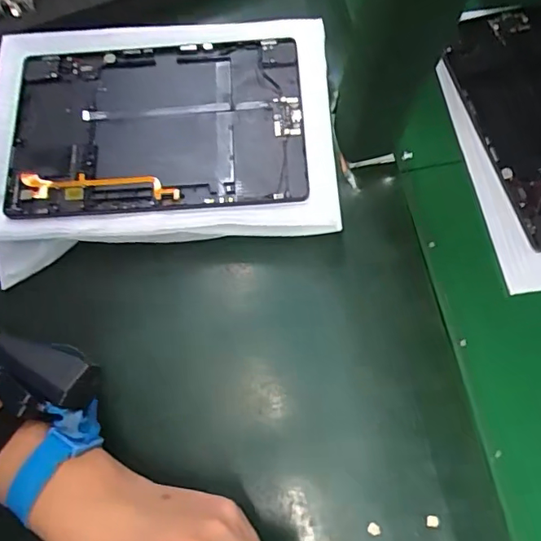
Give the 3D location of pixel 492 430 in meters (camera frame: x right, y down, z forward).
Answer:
(0.165, 0.119, 0.390)

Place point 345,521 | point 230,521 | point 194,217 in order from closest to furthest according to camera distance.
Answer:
point 230,521
point 345,521
point 194,217

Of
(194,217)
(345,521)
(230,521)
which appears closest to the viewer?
(230,521)

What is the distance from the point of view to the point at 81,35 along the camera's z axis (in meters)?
0.493

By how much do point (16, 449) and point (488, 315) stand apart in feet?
1.158

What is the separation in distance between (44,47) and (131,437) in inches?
14.33

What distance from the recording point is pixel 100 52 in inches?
18.83

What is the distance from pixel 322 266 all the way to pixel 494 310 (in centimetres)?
14.2

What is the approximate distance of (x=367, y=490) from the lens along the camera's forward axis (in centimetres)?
37.6

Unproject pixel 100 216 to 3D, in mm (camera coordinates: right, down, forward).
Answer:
(-134, -43, 414)

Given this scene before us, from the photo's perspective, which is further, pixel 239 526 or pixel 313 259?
pixel 313 259

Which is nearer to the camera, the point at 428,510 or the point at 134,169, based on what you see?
the point at 428,510

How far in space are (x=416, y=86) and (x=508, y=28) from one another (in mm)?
211

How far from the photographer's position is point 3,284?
1.389 feet

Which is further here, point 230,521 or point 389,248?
point 389,248

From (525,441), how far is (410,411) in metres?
0.087

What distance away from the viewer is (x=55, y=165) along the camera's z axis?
43.7 centimetres

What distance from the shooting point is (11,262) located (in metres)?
0.424

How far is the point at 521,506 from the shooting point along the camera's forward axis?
37.5cm

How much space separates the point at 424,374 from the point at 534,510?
0.119 metres

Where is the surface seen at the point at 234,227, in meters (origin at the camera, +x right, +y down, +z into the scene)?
(-0.028, -0.033, 0.407)

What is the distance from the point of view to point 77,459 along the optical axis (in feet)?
1.076

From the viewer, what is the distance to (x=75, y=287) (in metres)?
0.428
